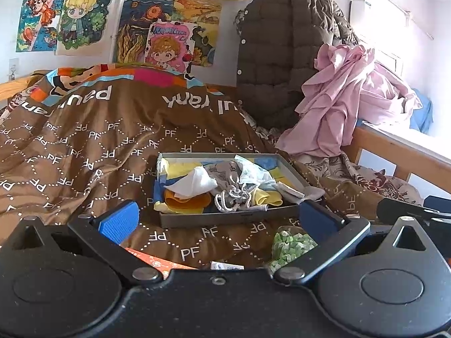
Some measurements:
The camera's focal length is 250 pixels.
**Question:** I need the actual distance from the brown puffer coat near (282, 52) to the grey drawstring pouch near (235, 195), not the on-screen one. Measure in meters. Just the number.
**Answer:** 0.695

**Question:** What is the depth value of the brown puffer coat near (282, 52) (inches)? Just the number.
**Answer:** 36.8

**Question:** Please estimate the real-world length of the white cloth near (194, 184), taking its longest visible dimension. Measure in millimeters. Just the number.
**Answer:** 84

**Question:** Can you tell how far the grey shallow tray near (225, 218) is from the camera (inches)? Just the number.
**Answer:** 18.5

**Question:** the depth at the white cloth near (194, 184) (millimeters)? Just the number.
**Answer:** 494

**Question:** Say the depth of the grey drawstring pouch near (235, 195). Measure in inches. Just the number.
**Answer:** 18.3

